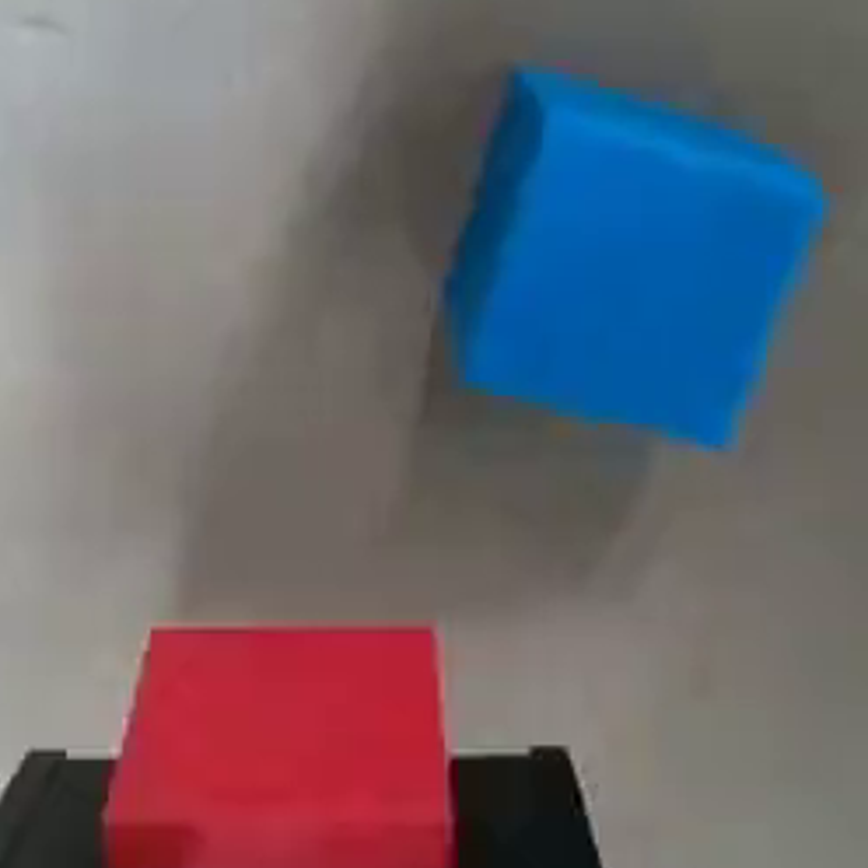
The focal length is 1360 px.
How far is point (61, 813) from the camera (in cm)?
13.2
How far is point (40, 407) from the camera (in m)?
0.203
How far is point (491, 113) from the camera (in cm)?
18.9
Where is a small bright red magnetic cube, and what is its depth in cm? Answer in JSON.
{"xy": [281, 838], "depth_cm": 12.4}
